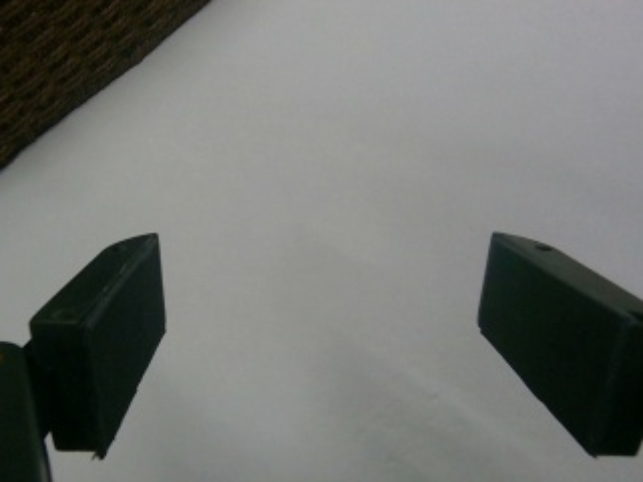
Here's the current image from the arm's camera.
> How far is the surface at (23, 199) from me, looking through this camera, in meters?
It's roughly 0.273 m from the lens.
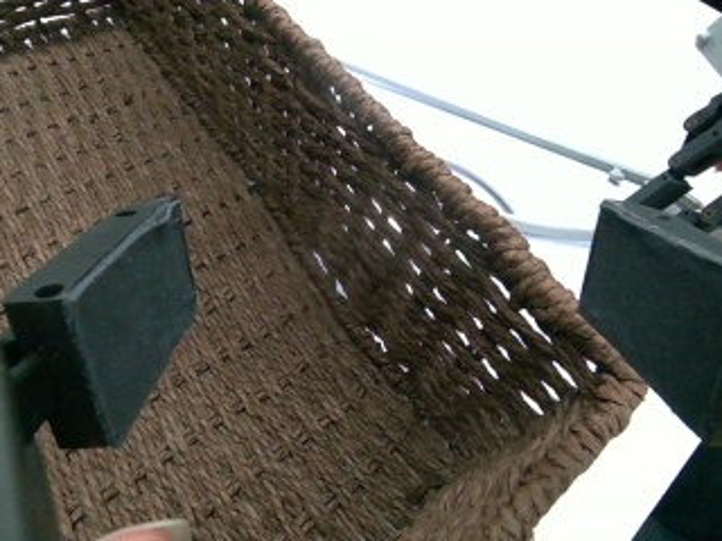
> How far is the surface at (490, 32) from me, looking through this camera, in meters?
It's roughly 0.420 m from the lens.
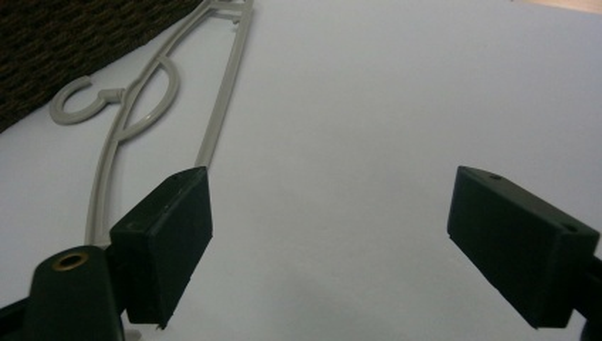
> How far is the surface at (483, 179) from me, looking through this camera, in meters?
It's roughly 0.086 m from the lens.
